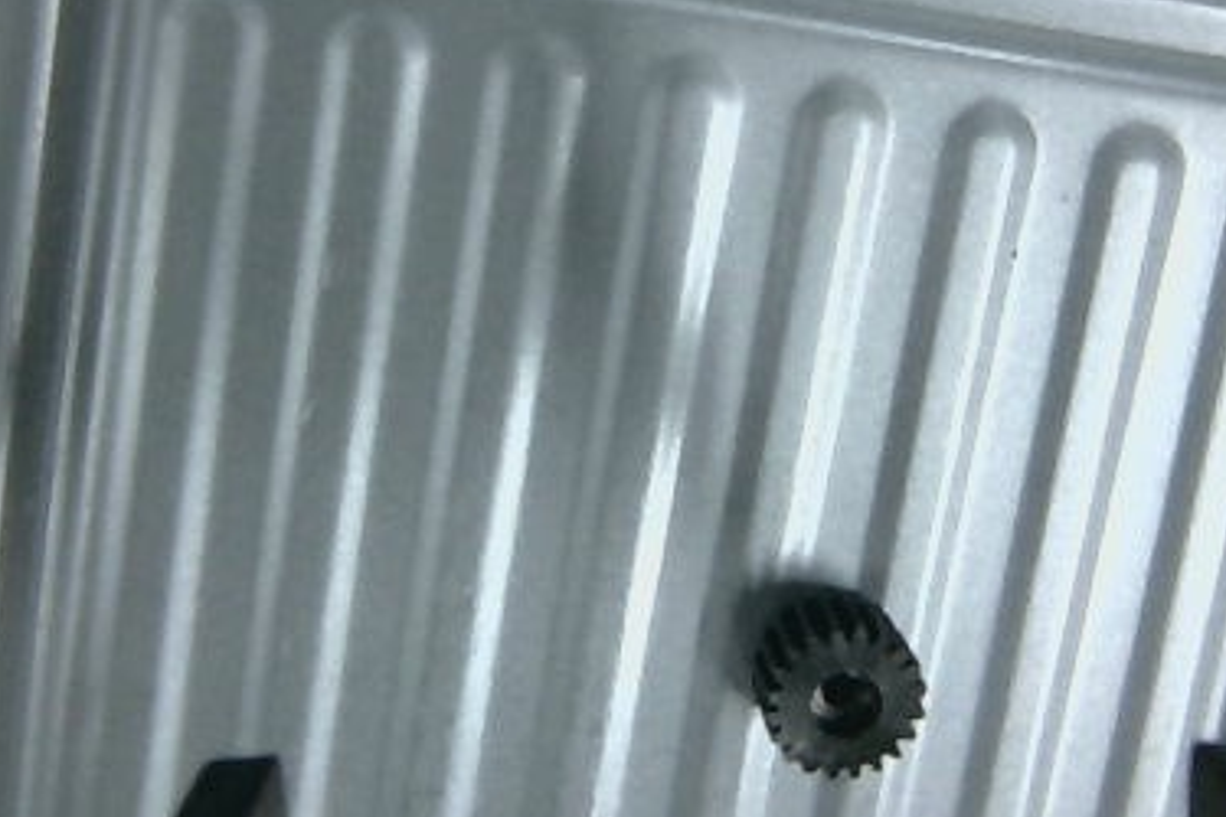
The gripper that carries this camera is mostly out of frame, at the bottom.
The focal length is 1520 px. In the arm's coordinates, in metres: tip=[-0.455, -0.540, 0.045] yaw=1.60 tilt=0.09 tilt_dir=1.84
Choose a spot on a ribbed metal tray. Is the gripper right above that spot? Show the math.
Ribbed metal tray: at (501, 233)
Spot straight below the gripper: (673, 638)
Error right in the image: about -0.021 m
Error up in the image: about 0.057 m
Image right, in the arm's axes = (cos(yaw), sin(yaw)) = (cos(1.60), sin(1.60)) = (-0.029, 1.000)
Image up, in the arm's axes = (-sin(yaw), cos(yaw)) = (-1.000, -0.029)
Move = error right * image right + error up * image up = -0.021 * (-0.029, 1.000) + 0.057 * (-1.000, -0.029) = (-0.056, -0.023) m
Goal = tip + move = (-0.455, -0.540) + (-0.056, -0.023) = (-0.511, -0.563) m
Distance to move = sqrt((-0.056)^2 + (-0.023)^2) = 0.061 m
Lined up (within 0.02 m)? 0.061 >= 0.02, so no
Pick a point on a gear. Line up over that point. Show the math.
Gear: at (838, 674)
Spot straight below the gripper: (673, 638)
Error right in the image: about 0.020 m
Error up in the image: about -0.003 m
Image right, in the arm's axes = (cos(yaw), sin(yaw)) = (cos(1.60), sin(1.60)) = (-0.029, 1.000)
Image up, in the arm's axes = (-sin(yaw), cos(yaw)) = (-1.000, -0.029)
Move = error right * image right + error up * image up = 0.020 * (-0.029, 1.000) + (-0.003) * (-1.000, -0.029) = (0.002, 0.020) m
Goal = tip + move = (-0.455, -0.540) + (0.002, 0.020) = (-0.453, -0.520) m
Distance to move = sqrt(0.002^2 + 0.020^2) = 0.02010 m
Lined up already (within 0.02 m)? 0.02010 >= 0.02, so no
